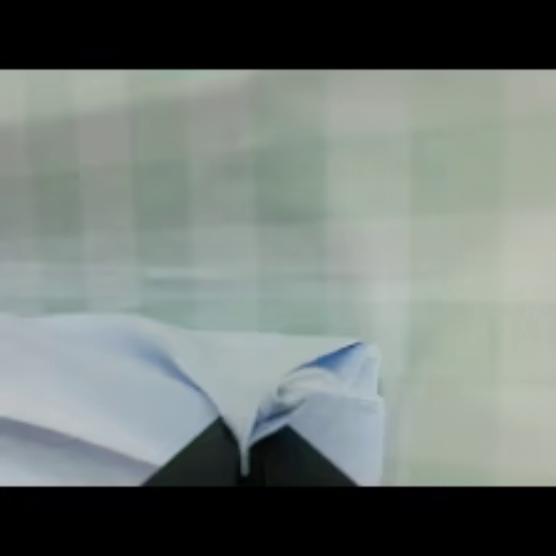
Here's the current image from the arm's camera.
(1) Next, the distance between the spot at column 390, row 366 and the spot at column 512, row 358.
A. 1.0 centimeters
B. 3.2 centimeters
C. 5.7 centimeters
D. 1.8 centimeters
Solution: C. 5.7 centimeters
